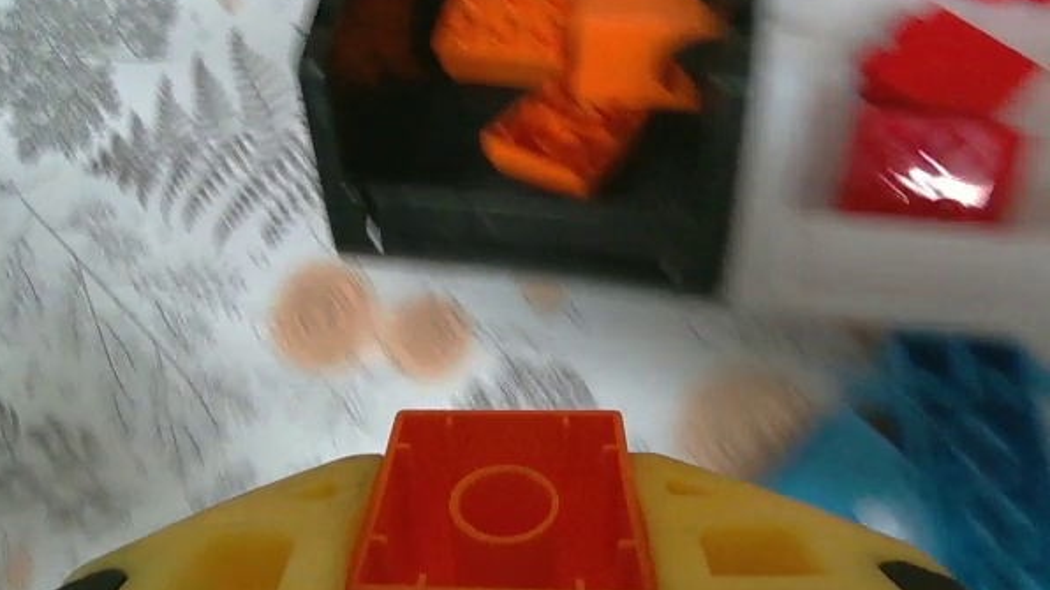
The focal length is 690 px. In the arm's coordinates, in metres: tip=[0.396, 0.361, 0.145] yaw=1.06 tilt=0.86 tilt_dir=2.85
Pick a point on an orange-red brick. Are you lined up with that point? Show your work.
Orange-red brick: at (506, 525)
Spot straight below the gripper: (500, 488)
Gap right in the image ≈ 0.004 m
Gap up in the image ≈ -0.005 m
Image right, in the arm's axes = (cos(yaw), sin(yaw)) = (cos(1.06), sin(1.06)) = (0.489, 0.872)
Image up, in the arm's axes = (-sin(yaw), cos(yaw)) = (-0.872, 0.489)
Move = gap right * image right + gap up * image up = 0.004 * (0.489, 0.872) + (-0.005) * (-0.872, 0.489) = (0.006, 0.001) m
Goal = tip + move = (0.396, 0.361) + (0.006, 0.001) = (0.402, 0.362) m
Length of the move = sqrt(0.006^2 + 0.001^2) = 0.006 m
Lined up (within 0.02 m)? 0.006 < 0.02, so yes
